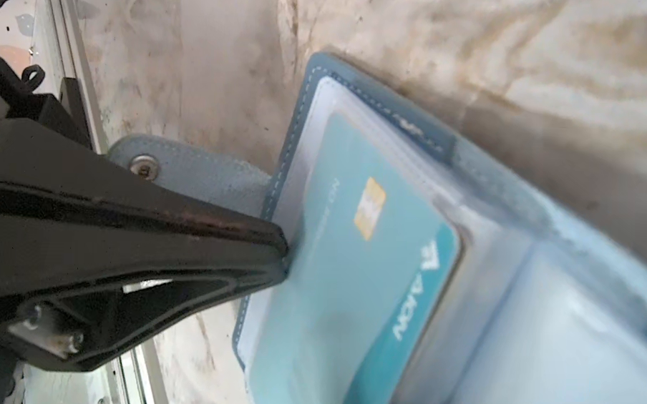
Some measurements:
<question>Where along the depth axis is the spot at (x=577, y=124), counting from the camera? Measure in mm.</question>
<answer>85 mm</answer>
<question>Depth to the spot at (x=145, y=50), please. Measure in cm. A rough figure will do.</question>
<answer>25 cm</answer>
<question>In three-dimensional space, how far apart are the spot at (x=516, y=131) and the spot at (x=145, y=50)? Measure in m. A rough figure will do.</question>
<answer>0.21 m</answer>
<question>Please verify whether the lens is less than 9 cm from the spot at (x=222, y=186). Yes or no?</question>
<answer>no</answer>
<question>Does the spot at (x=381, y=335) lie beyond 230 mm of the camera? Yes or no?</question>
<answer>no</answer>
